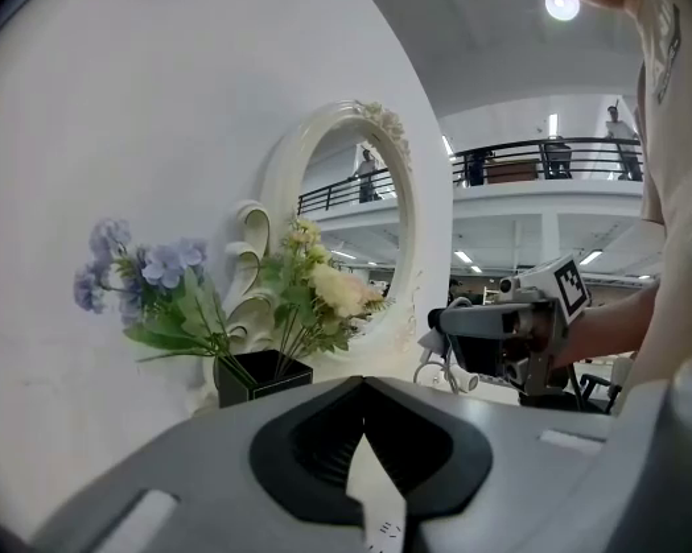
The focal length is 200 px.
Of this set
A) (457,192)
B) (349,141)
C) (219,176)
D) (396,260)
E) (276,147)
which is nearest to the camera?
(219,176)

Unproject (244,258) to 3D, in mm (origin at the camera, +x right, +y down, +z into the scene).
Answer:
(-153, -28, 286)

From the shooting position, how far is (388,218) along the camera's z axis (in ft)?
2.21

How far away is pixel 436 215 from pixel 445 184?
349 mm

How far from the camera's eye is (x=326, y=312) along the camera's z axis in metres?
0.29

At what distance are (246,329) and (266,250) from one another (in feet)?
0.42

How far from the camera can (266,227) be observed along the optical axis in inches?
11.69

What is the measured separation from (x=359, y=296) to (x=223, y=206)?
0.853 feet

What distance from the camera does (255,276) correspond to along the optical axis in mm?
293

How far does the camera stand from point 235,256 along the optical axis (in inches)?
11.22

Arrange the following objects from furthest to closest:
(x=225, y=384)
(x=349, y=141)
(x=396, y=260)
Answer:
(x=396, y=260)
(x=349, y=141)
(x=225, y=384)

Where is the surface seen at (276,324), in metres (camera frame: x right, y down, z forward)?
(-0.106, 0.072, 0.292)

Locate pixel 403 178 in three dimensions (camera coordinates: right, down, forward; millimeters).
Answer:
(201, -353, 652)

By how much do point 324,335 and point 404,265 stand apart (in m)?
0.48

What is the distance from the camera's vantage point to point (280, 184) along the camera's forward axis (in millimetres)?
314

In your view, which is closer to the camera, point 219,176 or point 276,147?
point 219,176

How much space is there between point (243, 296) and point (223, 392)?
0.14 meters

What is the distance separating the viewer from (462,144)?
3.03 metres

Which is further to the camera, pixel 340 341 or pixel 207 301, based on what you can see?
pixel 340 341

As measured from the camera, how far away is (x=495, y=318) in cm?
16.1

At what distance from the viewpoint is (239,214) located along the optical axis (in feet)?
0.94

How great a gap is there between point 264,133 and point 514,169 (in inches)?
146.50

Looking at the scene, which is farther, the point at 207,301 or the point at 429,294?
the point at 429,294
